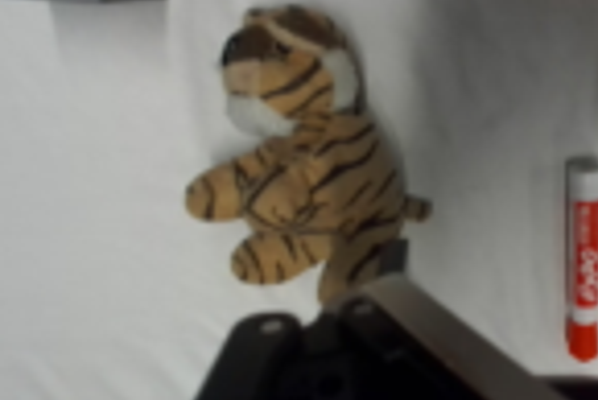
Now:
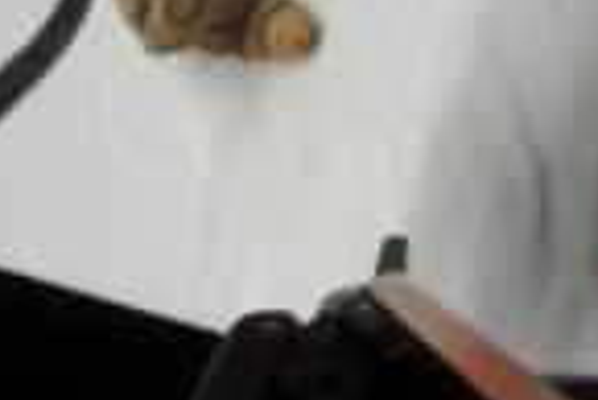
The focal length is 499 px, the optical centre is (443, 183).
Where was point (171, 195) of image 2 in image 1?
hidden
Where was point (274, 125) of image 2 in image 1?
[514, 257]
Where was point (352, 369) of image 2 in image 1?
on the gripper
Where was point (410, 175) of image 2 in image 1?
out of view
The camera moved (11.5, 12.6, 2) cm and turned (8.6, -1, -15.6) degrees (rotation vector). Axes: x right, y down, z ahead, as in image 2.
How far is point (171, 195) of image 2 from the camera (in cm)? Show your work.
Match in image 1: hidden, so can't triangulate
Depth ≈ 27.4 cm
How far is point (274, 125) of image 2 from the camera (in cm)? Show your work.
Match in image 1: (514, 257)
Lens distortion: small
Without the rotation = (514, 257) rotated by (-8.6, 1, 15.6) degrees = (492, 354)
Disparity in y = 354 - 125 = 229 px
Pixels from centre = 354 - 183 = 171 px
Depth = (focal length · move down - pixels from centre · move ahead) / disparity = (499 · 12.6 - 171 · 2) / 229 = (6287.4 - 342) / 229 = 5945.4 / 229 = 26.0 cm
